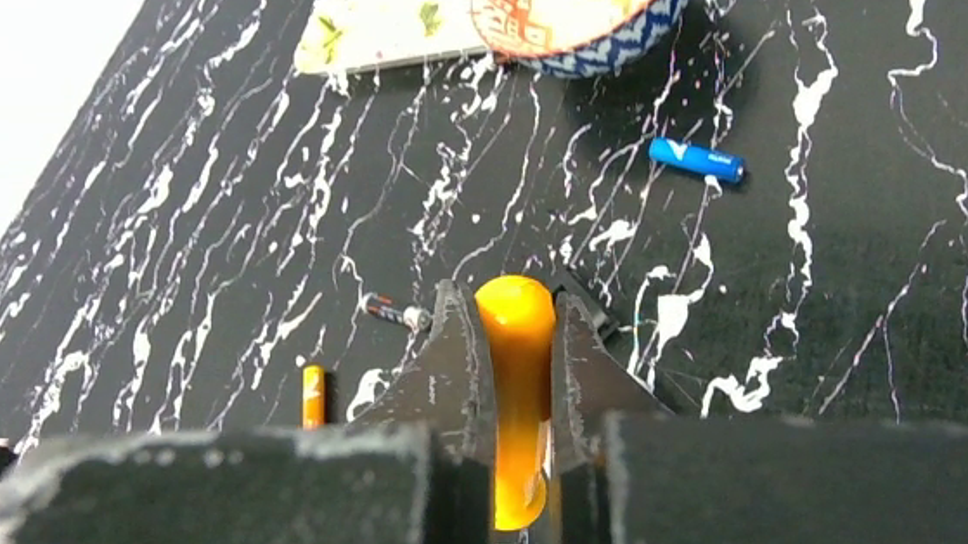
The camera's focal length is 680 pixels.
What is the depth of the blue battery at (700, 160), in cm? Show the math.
Real size ≈ 4.3 cm
Edges: (650, 146), (743, 172)
Apparent size = √((743 − 650)² + (172 − 146)²) = 97 px
Depth = focal length × real size / apparent size = 680 × 4.3 / 97 = 30.1 cm
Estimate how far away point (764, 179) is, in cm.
28.1
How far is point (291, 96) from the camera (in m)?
0.49
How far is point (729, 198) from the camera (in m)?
0.28
